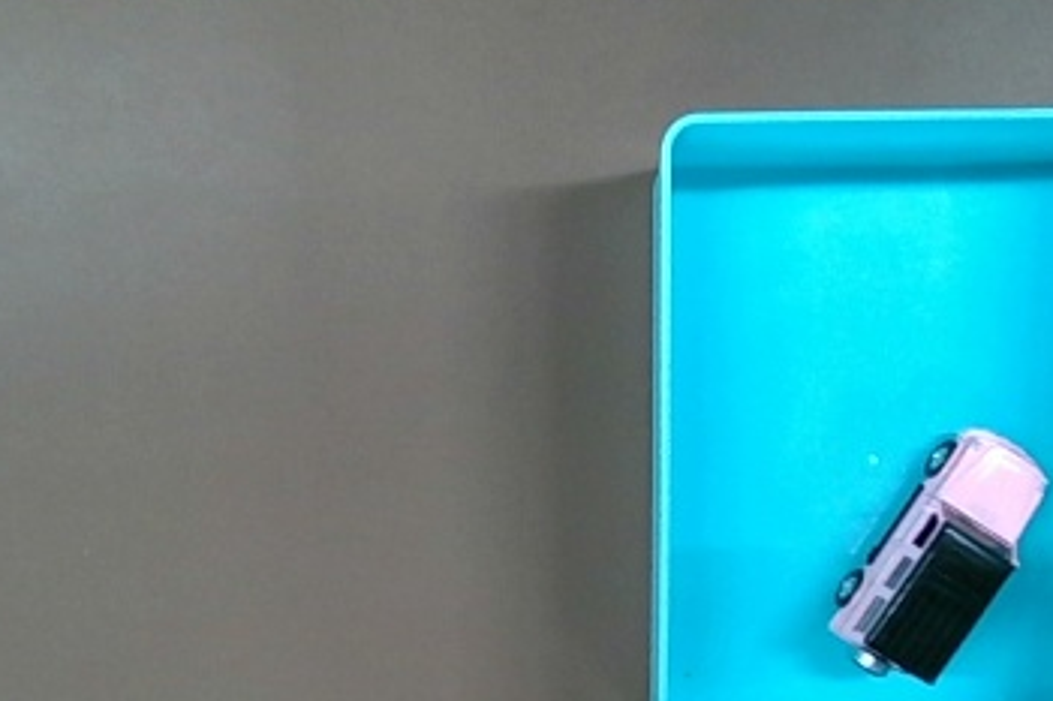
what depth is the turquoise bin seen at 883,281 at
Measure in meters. 0.553m.
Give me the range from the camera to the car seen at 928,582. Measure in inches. 20.2in.
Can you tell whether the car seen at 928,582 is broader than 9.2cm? No.
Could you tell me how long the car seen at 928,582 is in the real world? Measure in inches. 4.9in.
